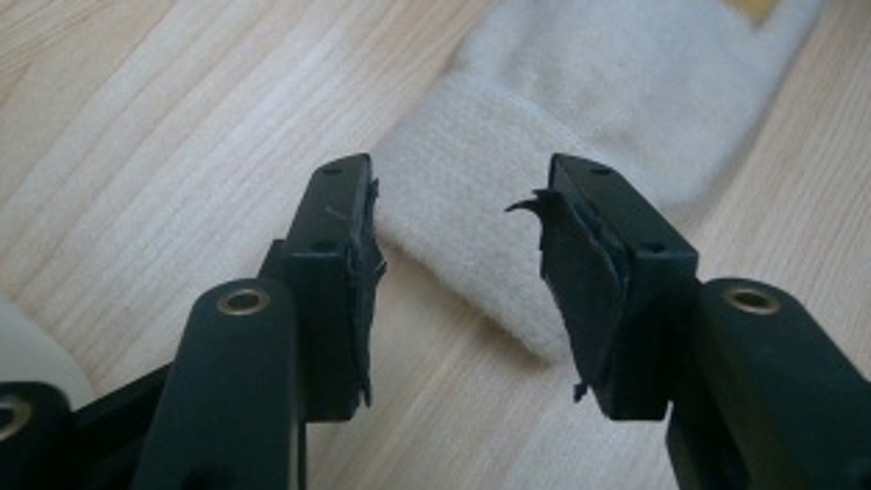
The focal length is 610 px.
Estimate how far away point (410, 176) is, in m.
0.159
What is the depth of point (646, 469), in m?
0.149
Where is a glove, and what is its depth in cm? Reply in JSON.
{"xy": [613, 70], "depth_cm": 18.0}
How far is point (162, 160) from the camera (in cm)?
17.0
